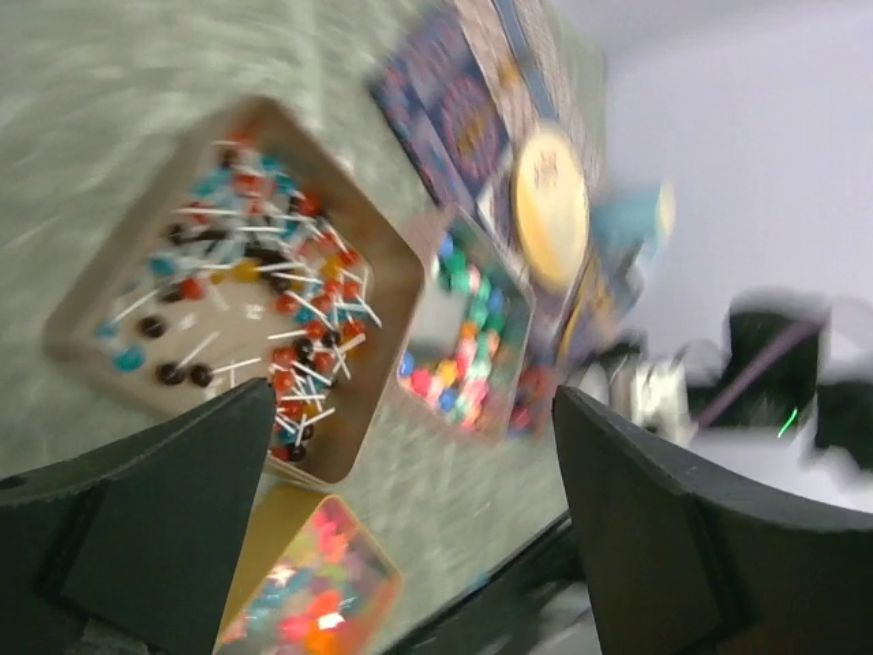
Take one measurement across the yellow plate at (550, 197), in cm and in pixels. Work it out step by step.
Actual size ≈ 21.5 cm
Edge pixels: (551, 126), (551, 289)
Apparent size = 289 − 126 = 163 px
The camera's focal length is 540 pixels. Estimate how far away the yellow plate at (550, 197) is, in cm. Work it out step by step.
Distance = focal length × actual size / apparent size = 540 × 21.5 / 163 = 71.2 cm
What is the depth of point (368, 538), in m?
0.385
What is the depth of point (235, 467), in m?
0.121
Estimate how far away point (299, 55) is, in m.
0.392
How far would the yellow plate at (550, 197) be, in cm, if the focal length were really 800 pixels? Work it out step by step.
Distance = focal length × actual size / apparent size = 800 × 21.5 / 163 = 105.5 cm
